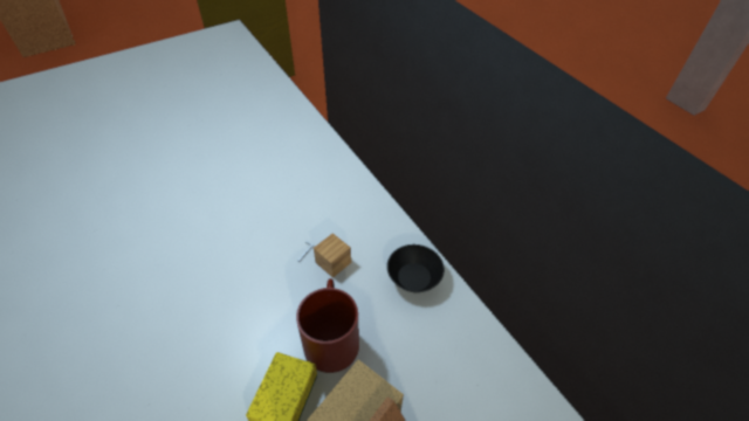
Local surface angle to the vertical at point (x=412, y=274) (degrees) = 90
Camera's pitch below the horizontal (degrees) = 49
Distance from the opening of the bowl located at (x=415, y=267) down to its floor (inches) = 1.1
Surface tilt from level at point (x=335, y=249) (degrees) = 1
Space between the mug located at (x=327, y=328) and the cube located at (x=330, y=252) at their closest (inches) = 1.7
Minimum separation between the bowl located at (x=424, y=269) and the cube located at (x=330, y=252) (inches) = 2.5
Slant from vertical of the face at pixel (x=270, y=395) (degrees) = 90
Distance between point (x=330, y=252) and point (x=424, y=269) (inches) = 6.6
